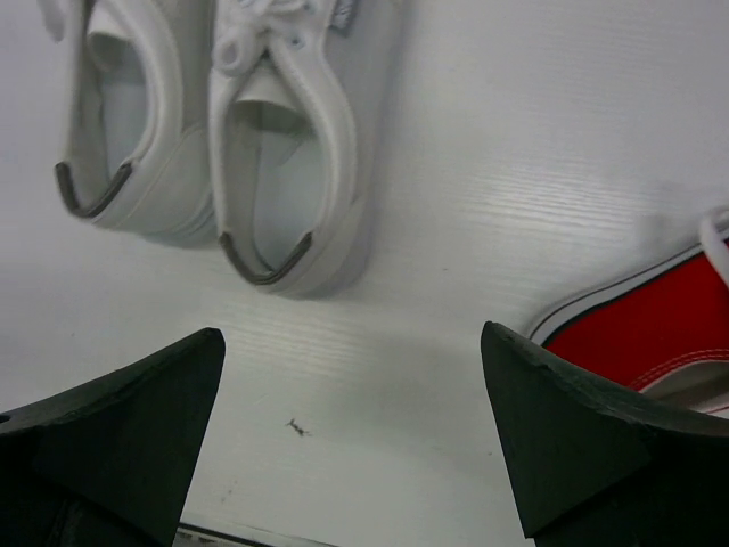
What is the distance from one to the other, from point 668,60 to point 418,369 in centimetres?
21.0

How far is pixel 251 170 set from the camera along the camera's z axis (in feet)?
0.739

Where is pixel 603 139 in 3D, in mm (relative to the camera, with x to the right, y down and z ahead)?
(126, -73, 237)

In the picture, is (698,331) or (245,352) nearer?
(698,331)

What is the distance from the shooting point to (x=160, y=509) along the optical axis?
0.103 meters

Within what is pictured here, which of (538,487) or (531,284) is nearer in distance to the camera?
(538,487)

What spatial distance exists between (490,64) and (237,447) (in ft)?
0.879

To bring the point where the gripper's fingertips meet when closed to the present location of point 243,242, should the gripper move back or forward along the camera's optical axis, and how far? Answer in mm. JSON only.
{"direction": "forward", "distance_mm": 51}

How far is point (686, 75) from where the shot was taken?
0.754 ft

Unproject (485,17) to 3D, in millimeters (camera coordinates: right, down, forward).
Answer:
(64, -138, 238)

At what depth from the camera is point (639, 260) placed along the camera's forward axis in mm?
241

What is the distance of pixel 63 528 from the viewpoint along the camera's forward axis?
72mm

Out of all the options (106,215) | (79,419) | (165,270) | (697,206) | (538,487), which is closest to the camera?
(79,419)

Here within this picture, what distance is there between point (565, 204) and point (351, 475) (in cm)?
20.0

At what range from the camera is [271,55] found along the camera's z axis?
7.01 inches

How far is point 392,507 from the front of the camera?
272mm

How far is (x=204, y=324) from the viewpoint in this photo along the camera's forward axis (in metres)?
0.274

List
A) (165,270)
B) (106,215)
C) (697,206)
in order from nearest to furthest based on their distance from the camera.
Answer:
(106,215) → (697,206) → (165,270)

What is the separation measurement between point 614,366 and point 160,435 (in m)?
0.188

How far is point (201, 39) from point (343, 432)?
0.735ft

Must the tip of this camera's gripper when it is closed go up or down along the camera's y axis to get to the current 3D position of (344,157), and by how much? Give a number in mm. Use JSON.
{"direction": "up", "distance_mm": 70}

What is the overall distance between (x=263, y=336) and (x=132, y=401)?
0.590 feet

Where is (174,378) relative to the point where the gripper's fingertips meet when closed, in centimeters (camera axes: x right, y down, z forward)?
(-4.2, 0.6, -3.8)

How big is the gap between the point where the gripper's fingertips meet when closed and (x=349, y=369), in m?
0.122

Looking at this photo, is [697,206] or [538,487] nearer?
[538,487]

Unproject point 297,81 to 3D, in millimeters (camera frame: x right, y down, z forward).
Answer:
(-28, -78, 180)

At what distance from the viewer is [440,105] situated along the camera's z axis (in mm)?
245
